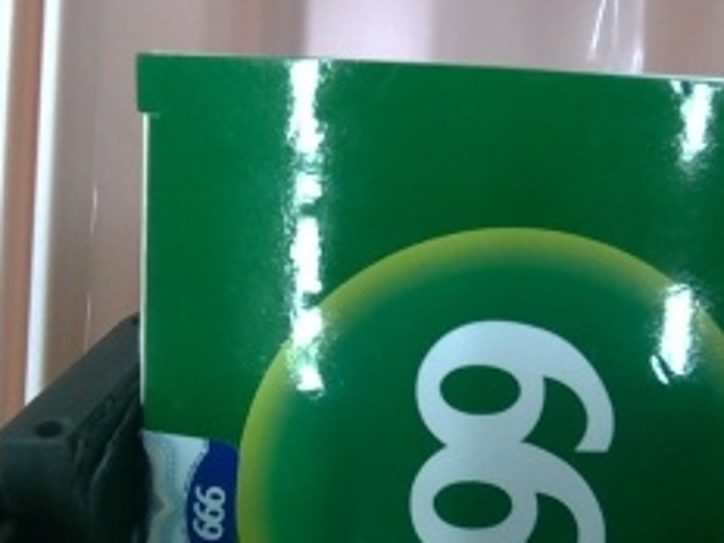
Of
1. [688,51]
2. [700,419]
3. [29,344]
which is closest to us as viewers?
[700,419]

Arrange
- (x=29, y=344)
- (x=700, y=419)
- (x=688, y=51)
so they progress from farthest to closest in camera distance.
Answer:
(x=688, y=51) > (x=29, y=344) > (x=700, y=419)

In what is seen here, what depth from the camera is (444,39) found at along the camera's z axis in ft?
0.841

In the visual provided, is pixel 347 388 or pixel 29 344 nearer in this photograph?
pixel 347 388

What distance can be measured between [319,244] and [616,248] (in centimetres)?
3.1

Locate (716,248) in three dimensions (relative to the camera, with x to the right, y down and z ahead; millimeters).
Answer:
(37, -2, 68)

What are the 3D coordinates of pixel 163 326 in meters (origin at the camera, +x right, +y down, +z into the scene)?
(-0.021, 0.006, 0.074)

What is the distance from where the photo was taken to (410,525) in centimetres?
7.1

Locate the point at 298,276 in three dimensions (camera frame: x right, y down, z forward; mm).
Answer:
(-7, 1, 71)

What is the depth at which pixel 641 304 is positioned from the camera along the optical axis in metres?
0.068

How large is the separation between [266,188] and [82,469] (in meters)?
0.033

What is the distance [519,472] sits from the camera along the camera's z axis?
70mm

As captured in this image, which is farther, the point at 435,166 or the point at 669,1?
the point at 669,1

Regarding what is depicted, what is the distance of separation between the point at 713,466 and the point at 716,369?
1.0 cm

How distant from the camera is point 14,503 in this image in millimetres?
68

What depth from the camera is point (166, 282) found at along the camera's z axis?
2.90 inches

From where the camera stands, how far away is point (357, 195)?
0.070m

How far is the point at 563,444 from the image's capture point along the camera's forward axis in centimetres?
6.9

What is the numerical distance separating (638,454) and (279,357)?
0.039 m

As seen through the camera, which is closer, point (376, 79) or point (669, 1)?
point (376, 79)

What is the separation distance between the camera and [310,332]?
71mm

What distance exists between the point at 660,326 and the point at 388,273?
29mm

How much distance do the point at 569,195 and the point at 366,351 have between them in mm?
26
